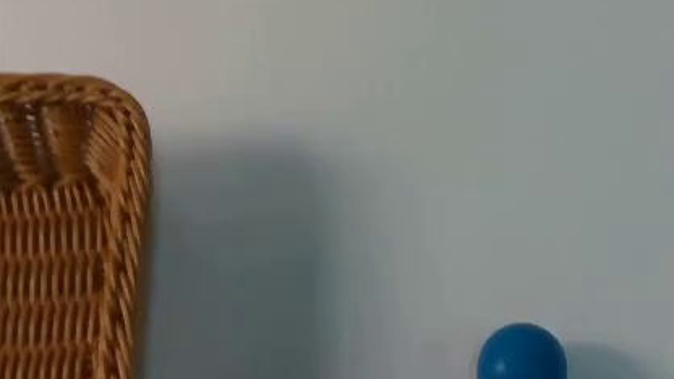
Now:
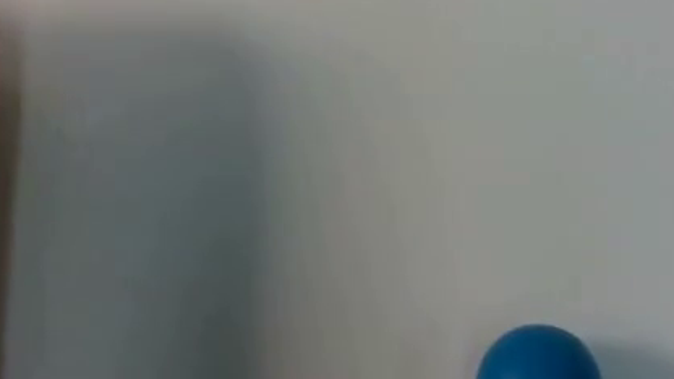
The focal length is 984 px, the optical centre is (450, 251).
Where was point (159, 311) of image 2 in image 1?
[254, 334]
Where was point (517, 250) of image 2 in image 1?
[507, 286]
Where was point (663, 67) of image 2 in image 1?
[606, 160]
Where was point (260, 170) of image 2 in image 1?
[323, 237]
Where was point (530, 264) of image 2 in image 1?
[517, 295]
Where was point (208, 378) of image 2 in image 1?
[288, 378]
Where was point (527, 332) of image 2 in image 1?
[514, 327]
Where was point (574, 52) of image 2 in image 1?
[543, 152]
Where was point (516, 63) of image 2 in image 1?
[502, 161]
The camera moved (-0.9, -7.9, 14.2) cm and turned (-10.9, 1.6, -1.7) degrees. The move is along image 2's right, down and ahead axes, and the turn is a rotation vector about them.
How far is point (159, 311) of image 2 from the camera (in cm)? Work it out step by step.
Match in image 1: (254, 334)
Lens distortion: small
With the camera's turn undone = (254, 334) rotated by (10.9, -1.6, 1.7) degrees = (225, 140)
Shift in y = 140 - 311 = -171 px
Pixels from centre = 140 - 251 = -111 px
Depth = (focal length * move down - pixels from centre * move ahead) / shift = (984 * (-7.9) - (-111) * 14.2) / (-171) = (-7773.6 - (-1576.2)) / (-171) = -6197.4 / (-171) = 36.2 cm
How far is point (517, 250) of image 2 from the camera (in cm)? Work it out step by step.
Match in image 1: (507, 286)
Lens distortion: small
With the camera's turn undone = (507, 286) rotated by (10.9, -1.6, 1.7) degrees = (482, 99)
Shift in y = 99 - 250 = -151 px
Pixels from centre = 99 - 251 = -152 px
Depth = (focal length * move down - pixels from centre * move ahead) / shift = (984 * (-7.9) - (-152) * 14.2) / (-151) = (-7773.6 - (-2158.4)) / (-151) = -5615.2 / (-151) = 37.2 cm
